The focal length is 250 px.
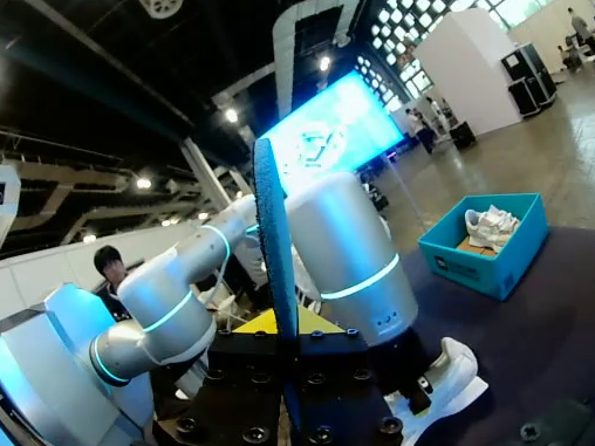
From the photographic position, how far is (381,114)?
1593mm

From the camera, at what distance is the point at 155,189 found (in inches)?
234.76

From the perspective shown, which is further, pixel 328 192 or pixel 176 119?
pixel 176 119

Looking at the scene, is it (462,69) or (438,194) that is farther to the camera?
(462,69)

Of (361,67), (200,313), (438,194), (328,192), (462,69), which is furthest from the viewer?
(361,67)

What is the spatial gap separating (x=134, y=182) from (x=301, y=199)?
675.2 centimetres

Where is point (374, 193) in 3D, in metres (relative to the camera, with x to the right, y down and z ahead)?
(1.573, -0.593, 4.862)

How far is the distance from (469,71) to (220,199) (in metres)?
6.755

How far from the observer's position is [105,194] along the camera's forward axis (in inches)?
193.83

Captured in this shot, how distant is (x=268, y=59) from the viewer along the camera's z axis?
5.138 m

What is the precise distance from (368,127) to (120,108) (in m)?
4.579

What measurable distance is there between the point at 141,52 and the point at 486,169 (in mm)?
6122

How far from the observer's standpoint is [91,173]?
4.207 metres

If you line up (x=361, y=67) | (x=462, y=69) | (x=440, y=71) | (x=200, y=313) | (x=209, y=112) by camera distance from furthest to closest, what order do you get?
1. (x=361, y=67)
2. (x=209, y=112)
3. (x=440, y=71)
4. (x=462, y=69)
5. (x=200, y=313)

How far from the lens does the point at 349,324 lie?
0.242 meters

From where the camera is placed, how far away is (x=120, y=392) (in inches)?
13.27

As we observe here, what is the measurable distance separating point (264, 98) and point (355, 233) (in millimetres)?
7230

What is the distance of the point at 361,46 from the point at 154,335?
328.32 inches

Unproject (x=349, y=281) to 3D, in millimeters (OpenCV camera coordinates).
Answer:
(50, 56, 228)

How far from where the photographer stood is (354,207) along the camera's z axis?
0.233m

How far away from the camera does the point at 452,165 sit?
406.4 cm

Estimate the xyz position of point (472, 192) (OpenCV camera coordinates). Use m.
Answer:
(2.336, -0.387, 2.667)

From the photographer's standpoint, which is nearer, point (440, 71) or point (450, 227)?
point (450, 227)
